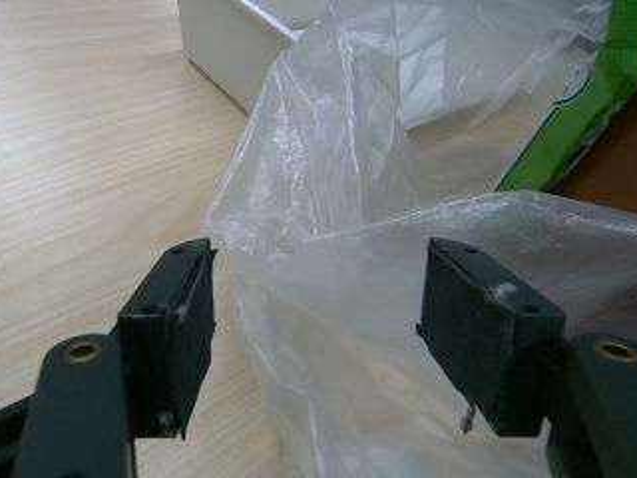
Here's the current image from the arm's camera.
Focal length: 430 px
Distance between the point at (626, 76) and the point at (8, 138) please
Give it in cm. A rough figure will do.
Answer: 31 centimeters.
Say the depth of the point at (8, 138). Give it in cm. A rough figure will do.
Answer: 25 centimeters.
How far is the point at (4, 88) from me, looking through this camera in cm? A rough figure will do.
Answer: 28 centimeters.
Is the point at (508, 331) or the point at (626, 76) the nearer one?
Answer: The point at (508, 331).
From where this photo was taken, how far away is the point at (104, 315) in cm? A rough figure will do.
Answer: 19 centimeters.
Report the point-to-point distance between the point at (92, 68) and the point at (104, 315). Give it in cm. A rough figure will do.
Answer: 23 centimeters.
